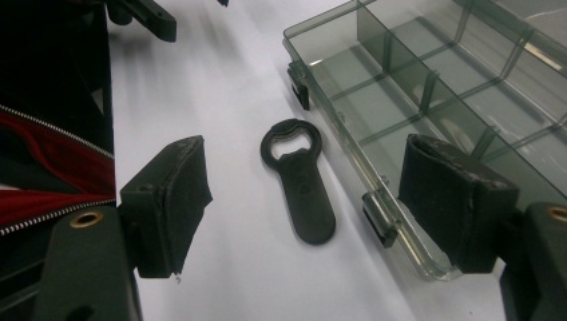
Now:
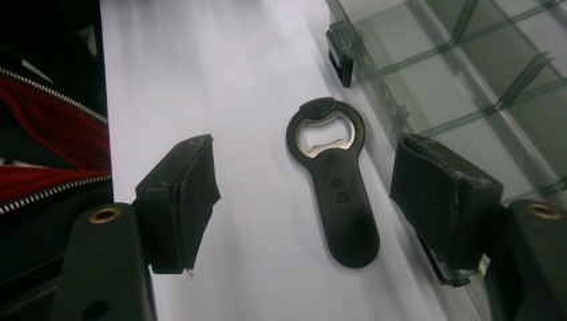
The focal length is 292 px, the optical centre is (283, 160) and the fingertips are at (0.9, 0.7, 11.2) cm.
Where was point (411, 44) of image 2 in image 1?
[354, 76]
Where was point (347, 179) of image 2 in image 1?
[307, 176]
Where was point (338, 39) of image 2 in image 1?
[295, 73]
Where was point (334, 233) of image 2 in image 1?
[300, 218]
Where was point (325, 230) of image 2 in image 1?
[293, 217]
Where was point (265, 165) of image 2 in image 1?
[244, 173]
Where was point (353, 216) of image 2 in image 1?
[314, 203]
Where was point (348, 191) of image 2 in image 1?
[309, 184]
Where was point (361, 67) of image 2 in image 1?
[315, 92]
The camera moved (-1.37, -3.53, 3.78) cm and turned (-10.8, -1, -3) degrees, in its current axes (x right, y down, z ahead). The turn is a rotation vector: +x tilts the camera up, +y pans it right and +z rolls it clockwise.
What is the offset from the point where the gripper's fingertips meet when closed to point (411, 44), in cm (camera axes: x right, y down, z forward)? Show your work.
Match in image 1: (354, 76)
Lens distortion: small
With the camera's turn undone = (354, 76) rotated by (10.8, 1, 3) degrees = (371, 16)
Disparity in x = 371 - 411 = -40 px
Pixels from centre = 371 - 283 = 88 px
Depth = (focal length * move right - pixels from centre * move ahead) / disparity = (292 * (-1.37) - 88 * 3.78) / (-40) = (-400.04 - 332.64) / (-40) = -732.68 / (-40) = 18.3 cm
Right of the camera = (x - centre x) * depth / focal length = (411 - 283) * 18.3 / 292 = 8.0 cm
Down from the camera = (y - centre y) * depth / focal length = (44 - 160) * 18.3 / 292 = -7.3 cm
Offset = (right, down, depth) - fingertips = (8.0, -7.3, 18.3) - (0.9, 0.7, 11.2) = (7.1, -8.0, 7.1) cm
Between the fingers? no
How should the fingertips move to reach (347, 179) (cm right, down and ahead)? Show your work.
Match in image 1: (307, 176)
Lens distortion: small
With the camera's turn undone = (307, 176) rotated by (10.8, 1, 3) degrees = (313, 122)
Disparity in y = 122 - 179 = -57 px
Pixels from centre = 122 - 160 = -38 px
Depth = (focal length * move down - pixels from centre * move ahead) / disparity = (292 * (-3.53) - (-38) * 3.78) / (-57) = (-1030.76 - (-143.64)) / (-57) = -887.12 / (-57) = 15.6 cm
Right of the camera = (x - centre x) * depth / focal length = (347 - 283) * 15.6 / 292 = 3.4 cm
Down from the camera = (y - centre y) * depth / focal length = (179 - 160) * 15.6 / 292 = 1.0 cm
Offset = (right, down, depth) - fingertips = (3.4, 1.0, 15.6) - (0.9, 0.7, 11.2) = (2.5, 0.3, 4.4) cm
Between the fingers? no
